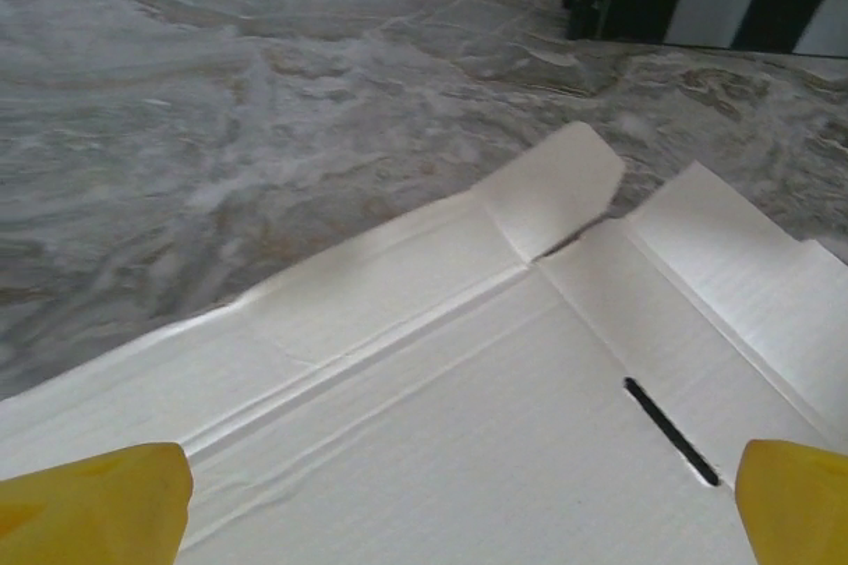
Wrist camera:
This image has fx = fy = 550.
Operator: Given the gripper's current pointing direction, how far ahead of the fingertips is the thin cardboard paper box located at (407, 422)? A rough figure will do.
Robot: 3 inches.
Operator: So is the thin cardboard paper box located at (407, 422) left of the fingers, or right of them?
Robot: Left.
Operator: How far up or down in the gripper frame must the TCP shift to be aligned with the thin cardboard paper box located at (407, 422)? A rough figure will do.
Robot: 2 inches down.
